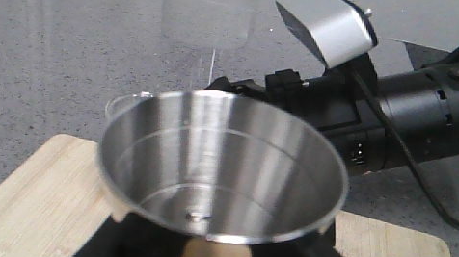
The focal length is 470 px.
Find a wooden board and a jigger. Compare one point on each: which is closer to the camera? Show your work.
Wooden board: at (24, 232), depth ≈ 26.6 cm
Jigger: at (217, 175), depth ≈ 11.7 cm
Depths: 11.7 < 26.6
Answer: jigger
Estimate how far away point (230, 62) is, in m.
0.57
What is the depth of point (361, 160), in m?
0.28
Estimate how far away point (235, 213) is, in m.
0.12
